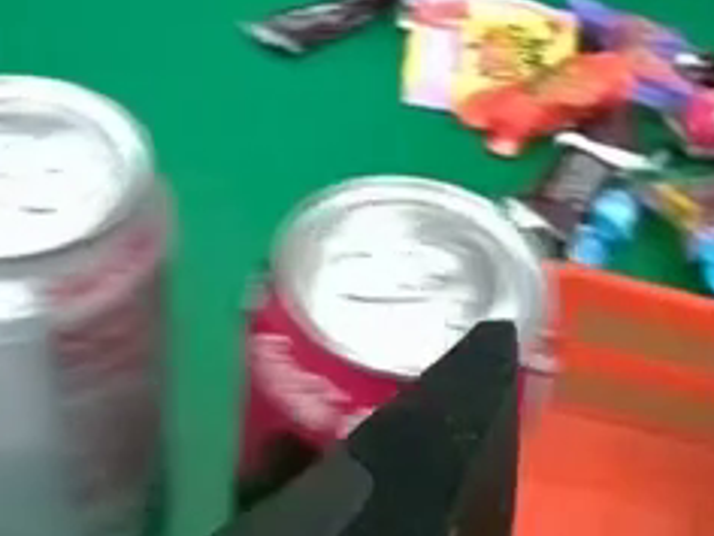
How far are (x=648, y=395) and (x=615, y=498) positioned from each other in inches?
1.37

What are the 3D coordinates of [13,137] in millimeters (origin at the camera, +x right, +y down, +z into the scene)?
(-68, -27, 208)

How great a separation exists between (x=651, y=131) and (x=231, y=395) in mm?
236

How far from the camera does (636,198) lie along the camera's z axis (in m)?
0.399

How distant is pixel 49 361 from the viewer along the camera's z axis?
0.202m

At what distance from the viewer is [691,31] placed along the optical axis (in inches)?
20.39

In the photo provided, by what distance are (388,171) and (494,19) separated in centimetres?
11.1

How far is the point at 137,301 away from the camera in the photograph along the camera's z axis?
0.689ft

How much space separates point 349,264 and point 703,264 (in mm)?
218

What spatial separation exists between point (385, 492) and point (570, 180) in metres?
0.340

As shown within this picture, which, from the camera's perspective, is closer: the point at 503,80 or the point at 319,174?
the point at 319,174

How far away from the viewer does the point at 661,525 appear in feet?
0.987

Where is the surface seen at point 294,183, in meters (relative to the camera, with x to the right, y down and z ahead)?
(-0.023, -0.034, 0.393)

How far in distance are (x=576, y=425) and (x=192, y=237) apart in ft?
0.499

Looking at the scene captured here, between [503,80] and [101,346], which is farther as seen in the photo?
[503,80]

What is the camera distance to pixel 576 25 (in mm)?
475

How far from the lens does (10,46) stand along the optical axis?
1.403ft

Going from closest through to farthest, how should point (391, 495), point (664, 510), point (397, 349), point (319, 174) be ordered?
1. point (391, 495)
2. point (397, 349)
3. point (664, 510)
4. point (319, 174)

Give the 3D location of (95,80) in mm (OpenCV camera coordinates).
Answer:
(-106, -78, 419)

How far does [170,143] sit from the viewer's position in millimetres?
399

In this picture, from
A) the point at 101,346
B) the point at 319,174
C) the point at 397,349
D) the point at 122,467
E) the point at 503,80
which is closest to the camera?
the point at 397,349

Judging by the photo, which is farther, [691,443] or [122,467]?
[691,443]

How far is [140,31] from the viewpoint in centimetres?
44.7
